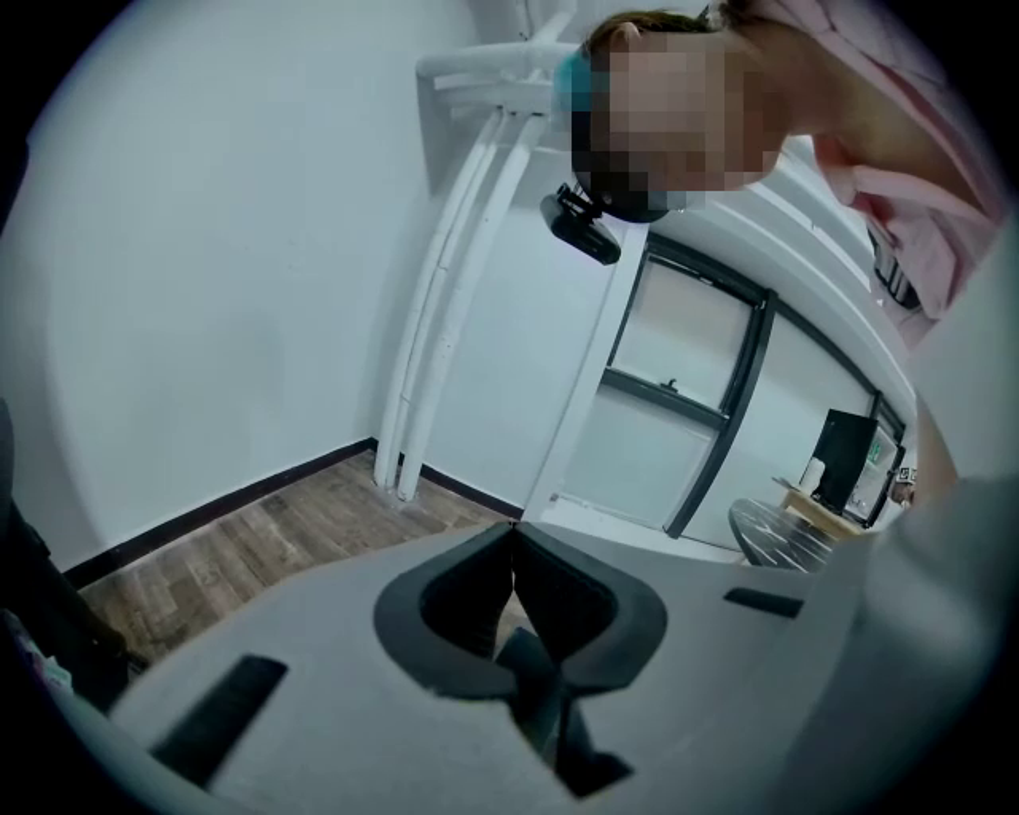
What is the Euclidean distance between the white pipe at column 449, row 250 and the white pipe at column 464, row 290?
Around 7.6 inches

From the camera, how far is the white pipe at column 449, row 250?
Around 34.4 inches

